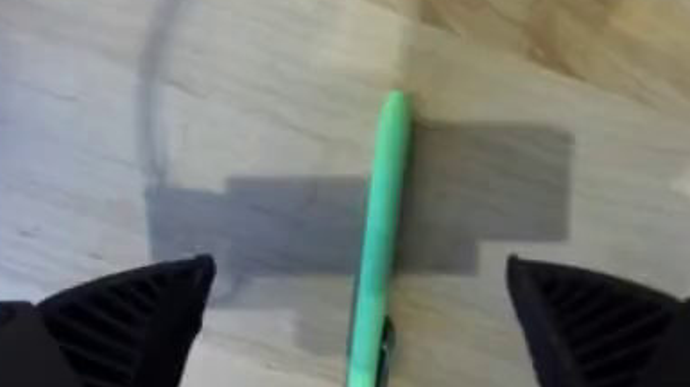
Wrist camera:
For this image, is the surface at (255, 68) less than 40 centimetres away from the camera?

yes

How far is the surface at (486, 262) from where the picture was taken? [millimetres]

231 millimetres

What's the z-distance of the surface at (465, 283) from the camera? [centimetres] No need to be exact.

23 centimetres

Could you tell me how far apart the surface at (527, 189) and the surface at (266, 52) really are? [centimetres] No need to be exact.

10 centimetres

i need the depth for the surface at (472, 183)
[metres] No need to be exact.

0.22 metres

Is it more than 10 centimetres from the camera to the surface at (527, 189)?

yes

